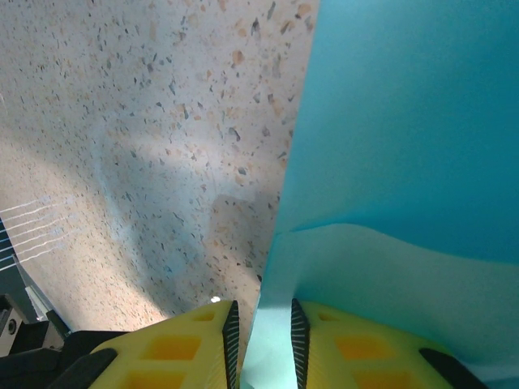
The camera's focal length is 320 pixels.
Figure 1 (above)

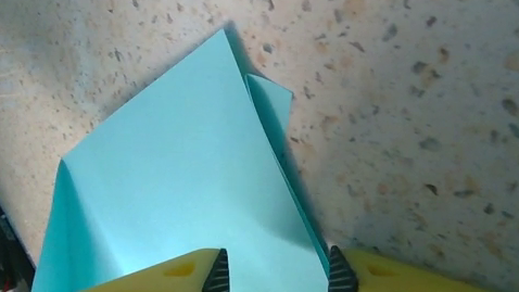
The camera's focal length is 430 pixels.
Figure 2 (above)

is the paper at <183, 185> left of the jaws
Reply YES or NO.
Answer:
YES
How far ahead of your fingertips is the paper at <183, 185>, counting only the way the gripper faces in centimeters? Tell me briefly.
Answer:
4.3 cm ahead.
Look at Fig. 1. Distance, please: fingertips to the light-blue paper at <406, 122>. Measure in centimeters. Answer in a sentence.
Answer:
The fingertips are 6.5 cm from the light-blue paper at <406, 122>.
